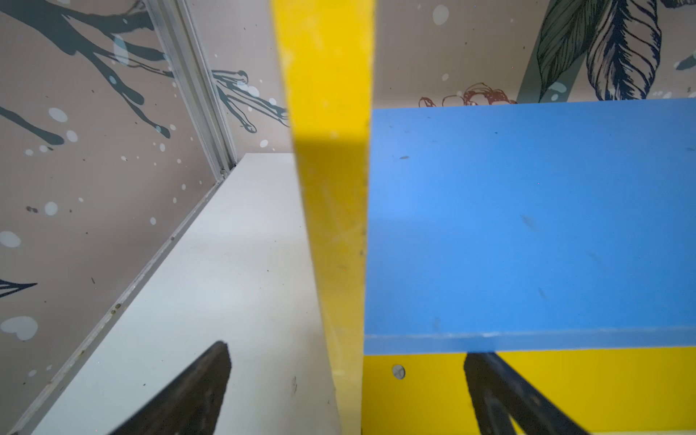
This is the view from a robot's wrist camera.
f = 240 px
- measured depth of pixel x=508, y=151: 0.164 m
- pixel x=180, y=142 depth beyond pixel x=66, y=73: 0.155 m
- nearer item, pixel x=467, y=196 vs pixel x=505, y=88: pixel x=467, y=196
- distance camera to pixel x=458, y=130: 0.192 m
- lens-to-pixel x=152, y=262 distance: 0.361 m
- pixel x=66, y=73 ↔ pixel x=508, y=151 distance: 0.427 m
